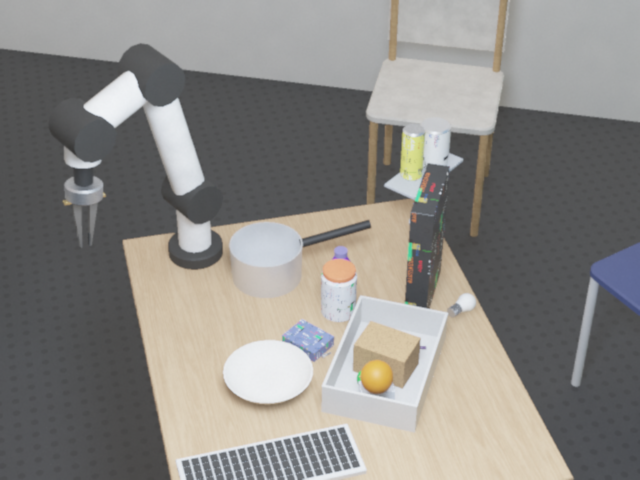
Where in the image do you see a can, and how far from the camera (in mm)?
[412,152], 2913 mm

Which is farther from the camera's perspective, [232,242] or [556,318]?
[556,318]

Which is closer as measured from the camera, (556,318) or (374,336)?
(374,336)

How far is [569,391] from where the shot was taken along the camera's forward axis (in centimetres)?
382.4

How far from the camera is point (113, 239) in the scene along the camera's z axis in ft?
14.467

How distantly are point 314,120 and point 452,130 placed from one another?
3.241 ft

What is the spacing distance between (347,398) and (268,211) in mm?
2070

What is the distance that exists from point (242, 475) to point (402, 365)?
1.368 ft

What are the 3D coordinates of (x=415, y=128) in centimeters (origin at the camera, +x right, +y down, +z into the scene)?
(22.5, -26.2, 290.6)

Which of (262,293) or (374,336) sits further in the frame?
(262,293)

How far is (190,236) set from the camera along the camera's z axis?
2920 millimetres

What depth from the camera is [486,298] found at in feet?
13.679

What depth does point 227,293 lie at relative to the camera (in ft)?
9.461

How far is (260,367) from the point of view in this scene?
268.3 cm

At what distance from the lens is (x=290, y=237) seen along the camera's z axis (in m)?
2.940

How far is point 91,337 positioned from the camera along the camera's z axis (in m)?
4.003

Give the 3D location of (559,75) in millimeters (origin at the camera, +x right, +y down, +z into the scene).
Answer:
(968, -665, 4997)

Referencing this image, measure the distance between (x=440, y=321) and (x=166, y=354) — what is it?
609 millimetres
